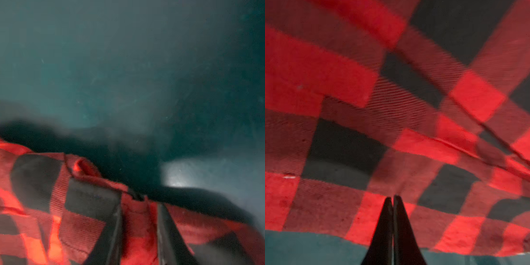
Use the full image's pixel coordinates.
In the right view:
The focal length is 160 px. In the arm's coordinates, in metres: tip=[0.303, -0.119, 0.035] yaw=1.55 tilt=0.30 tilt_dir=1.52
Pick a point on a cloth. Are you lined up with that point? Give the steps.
Cloth: pixel (339, 77)
Where the gripper would land: (382, 180)
Error right in the picture ≈ -0.019 m
Error up in the picture ≈ 0.068 m
Picture right, in the arm's axes = (cos(yaw), sin(yaw)) = (cos(1.55), sin(1.55)) = (0.021, 1.000)
Picture up, in the arm's axes = (-sin(yaw), cos(yaw)) = (-1.000, 0.021)
Move = error right × picture right + error up × picture up = -0.019 × (0.021, 1.000) + 0.068 × (-1.000, 0.021) = (-0.068, -0.018) m
New position = tip + move = (0.303, -0.119) + (-0.068, -0.018) = (0.235, -0.137) m
Distance to move = √((-0.068)² + (-0.018)²) = 0.070 m
Lined up (within 0.02 m)? 0.070 ≥ 0.02, so no
